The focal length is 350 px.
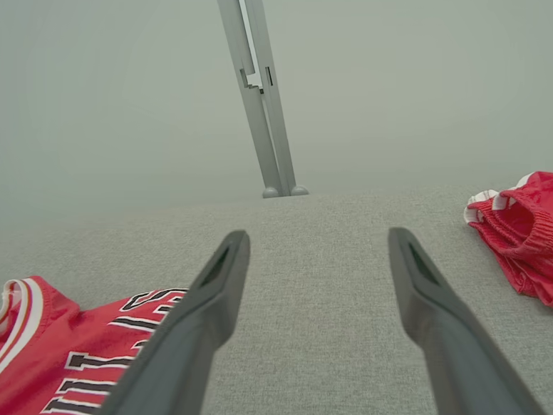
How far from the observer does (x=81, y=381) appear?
0.24 meters

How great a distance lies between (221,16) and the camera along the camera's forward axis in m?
0.66

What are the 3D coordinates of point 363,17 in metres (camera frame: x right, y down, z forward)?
(0.152, -0.333, 0.608)

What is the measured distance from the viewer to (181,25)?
0.68m

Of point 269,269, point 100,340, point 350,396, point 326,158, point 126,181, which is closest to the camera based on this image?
point 350,396

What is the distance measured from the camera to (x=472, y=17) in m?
0.57

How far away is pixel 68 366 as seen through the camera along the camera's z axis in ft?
0.83

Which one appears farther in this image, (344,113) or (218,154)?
(218,154)

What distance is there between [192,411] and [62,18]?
87.0 centimetres

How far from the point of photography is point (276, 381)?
247 millimetres

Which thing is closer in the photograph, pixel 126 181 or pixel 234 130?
pixel 234 130

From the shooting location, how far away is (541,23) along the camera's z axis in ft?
1.82

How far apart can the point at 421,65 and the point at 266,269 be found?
1.652 ft

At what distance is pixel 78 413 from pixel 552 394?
29.3 cm

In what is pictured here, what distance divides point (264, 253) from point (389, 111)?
0.45m

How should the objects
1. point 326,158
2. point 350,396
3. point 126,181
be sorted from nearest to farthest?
point 350,396 < point 326,158 < point 126,181

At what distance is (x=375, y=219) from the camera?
0.40 metres

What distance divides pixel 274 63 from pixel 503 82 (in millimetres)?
428

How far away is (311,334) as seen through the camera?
0.895 feet

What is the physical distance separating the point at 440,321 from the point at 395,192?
0.40m

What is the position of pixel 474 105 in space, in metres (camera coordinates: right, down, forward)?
(0.377, -0.195, 0.641)

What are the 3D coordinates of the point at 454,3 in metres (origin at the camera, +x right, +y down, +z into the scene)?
(0.300, -0.344, 0.568)

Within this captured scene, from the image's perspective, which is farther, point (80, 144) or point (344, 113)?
point (80, 144)
